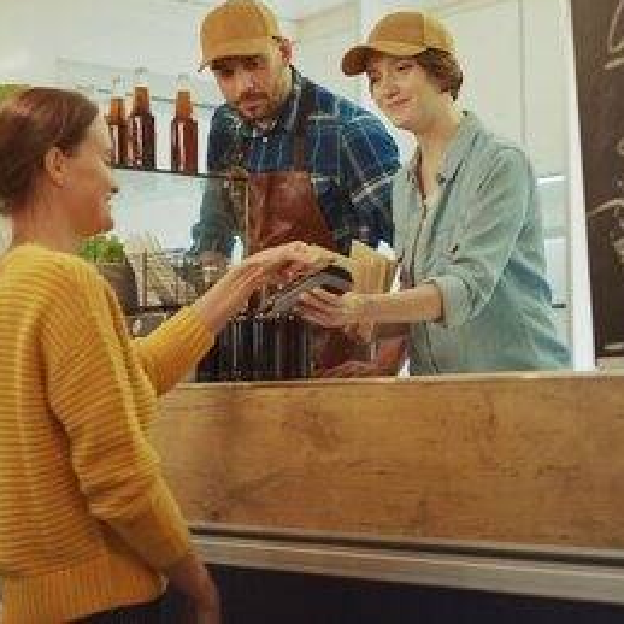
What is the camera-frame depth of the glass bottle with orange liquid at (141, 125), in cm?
372.9
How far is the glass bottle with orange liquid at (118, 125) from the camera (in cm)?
383.0
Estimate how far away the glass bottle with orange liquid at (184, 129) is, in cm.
376.2
